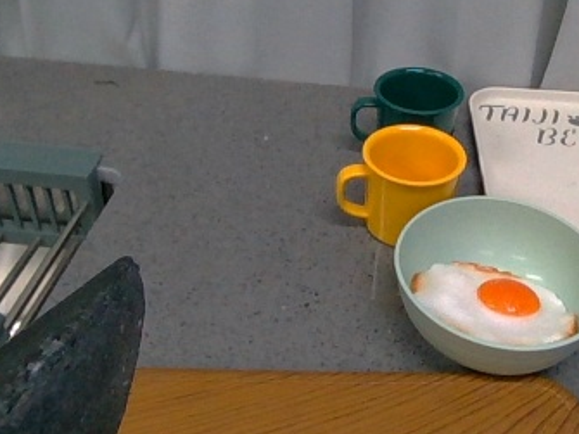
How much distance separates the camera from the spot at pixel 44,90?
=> 0.722 meters.
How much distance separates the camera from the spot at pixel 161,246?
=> 0.531 meters.
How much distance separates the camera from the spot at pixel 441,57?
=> 0.688 meters.
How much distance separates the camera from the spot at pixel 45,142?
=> 0.650 meters.
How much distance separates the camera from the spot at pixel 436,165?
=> 0.523 meters.
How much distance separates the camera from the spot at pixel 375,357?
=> 0.442 meters.
